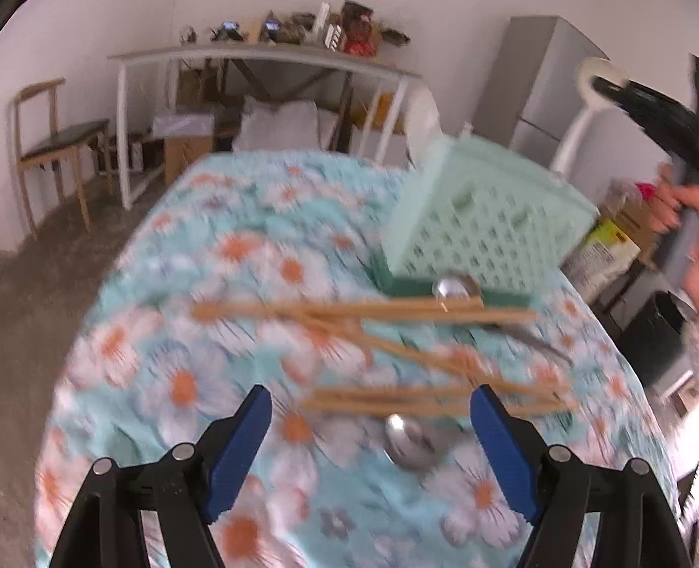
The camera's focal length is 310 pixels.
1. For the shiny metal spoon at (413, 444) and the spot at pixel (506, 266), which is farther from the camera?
The spot at pixel (506, 266)
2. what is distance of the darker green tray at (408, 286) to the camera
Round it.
0.25 meters
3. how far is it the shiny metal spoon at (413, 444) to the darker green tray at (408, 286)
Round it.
0.13 meters
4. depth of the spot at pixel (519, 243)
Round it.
0.23 meters
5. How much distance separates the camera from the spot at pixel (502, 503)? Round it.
0.13 meters
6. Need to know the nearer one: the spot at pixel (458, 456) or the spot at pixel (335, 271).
The spot at pixel (458, 456)
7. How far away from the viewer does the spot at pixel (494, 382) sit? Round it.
0.19 meters
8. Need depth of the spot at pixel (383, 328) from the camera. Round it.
0.21 meters
